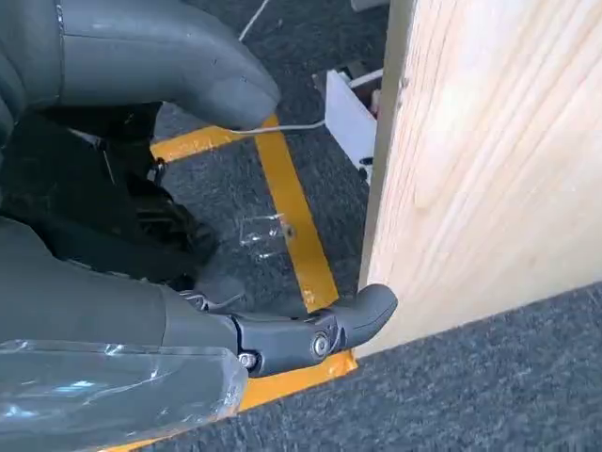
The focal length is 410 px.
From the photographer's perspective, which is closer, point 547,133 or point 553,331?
point 547,133

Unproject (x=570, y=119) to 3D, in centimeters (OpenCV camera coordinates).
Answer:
(12.9, -5.1, 19.9)

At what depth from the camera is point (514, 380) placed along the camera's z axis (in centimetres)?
63.8

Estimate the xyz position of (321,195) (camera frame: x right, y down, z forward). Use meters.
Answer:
(0.040, -0.061, 0.823)

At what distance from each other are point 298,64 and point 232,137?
0.892ft

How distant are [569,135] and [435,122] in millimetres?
94

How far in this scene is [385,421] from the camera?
62.4 cm

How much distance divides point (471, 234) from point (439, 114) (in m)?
0.160

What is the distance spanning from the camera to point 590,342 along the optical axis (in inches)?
25.83

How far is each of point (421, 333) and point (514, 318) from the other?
0.551ft

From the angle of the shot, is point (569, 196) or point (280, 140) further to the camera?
point (280, 140)

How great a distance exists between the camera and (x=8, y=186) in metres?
0.201

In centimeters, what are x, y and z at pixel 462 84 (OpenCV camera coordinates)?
(6.0, -5.3, 15.3)

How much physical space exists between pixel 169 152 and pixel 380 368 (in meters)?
0.627

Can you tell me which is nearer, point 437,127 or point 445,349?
point 437,127

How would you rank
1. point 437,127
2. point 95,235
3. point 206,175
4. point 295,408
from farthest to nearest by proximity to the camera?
point 206,175, point 295,408, point 95,235, point 437,127

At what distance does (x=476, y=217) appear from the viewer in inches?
10.89

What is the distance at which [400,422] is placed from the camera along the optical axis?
62.1 centimetres

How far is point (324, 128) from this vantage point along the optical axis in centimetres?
90.8

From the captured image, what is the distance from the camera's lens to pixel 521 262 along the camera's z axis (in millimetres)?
422

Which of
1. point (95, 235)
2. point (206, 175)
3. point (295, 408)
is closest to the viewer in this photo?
point (95, 235)

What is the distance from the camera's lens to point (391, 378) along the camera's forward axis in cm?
65.4

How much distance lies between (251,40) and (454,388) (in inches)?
36.98
